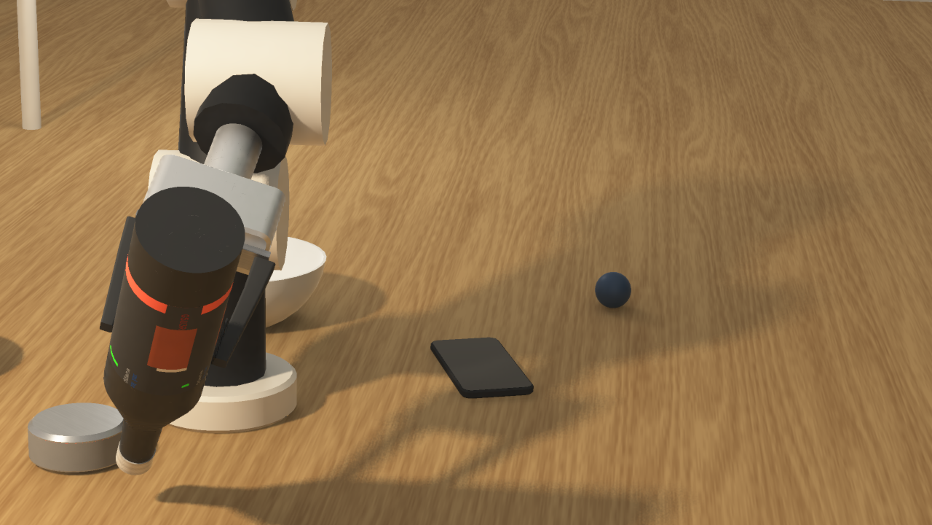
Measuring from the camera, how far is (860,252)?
7.406 ft

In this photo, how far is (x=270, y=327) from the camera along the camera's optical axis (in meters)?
1.934

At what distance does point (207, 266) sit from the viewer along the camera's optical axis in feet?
4.102

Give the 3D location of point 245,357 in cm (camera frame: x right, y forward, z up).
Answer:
(-20.0, 166.8, -8.6)

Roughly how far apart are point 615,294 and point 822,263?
33.8 centimetres

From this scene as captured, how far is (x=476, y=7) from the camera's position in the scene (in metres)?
3.985

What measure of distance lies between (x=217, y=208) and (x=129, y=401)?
0.596ft

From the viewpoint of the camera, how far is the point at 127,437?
4.747 ft

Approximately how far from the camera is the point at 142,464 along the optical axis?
4.830 feet

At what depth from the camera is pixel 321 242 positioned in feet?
7.344

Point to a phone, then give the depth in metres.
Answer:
[481, 367], 1.808 metres

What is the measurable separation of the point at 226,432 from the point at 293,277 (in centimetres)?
26.3

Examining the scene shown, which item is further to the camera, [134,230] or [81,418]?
[81,418]

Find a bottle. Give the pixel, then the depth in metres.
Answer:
(169, 313), 1.279 metres

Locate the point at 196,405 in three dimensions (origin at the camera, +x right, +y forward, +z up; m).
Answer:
(-0.240, 1.642, -0.128)

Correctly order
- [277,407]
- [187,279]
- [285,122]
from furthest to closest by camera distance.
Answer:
[277,407] > [285,122] > [187,279]

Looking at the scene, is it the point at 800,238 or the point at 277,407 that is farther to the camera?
the point at 800,238

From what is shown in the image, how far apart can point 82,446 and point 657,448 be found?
19.86 inches

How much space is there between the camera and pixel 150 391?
135.2 cm
